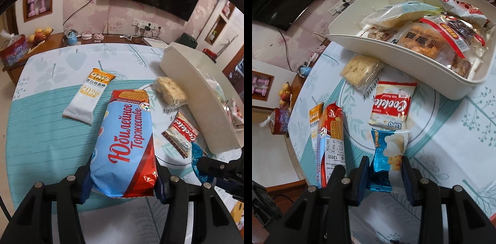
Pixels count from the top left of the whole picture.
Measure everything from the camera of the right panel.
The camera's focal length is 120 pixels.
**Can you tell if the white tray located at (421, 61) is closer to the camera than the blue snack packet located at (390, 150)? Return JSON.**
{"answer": true}

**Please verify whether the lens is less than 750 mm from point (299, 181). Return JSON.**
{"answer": false}

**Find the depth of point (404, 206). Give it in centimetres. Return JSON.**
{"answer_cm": 14.4}

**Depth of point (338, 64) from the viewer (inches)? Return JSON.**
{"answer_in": 9.9}

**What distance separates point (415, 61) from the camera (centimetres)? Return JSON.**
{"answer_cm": 10.3}

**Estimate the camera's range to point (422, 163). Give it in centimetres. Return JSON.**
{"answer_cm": 14.2}

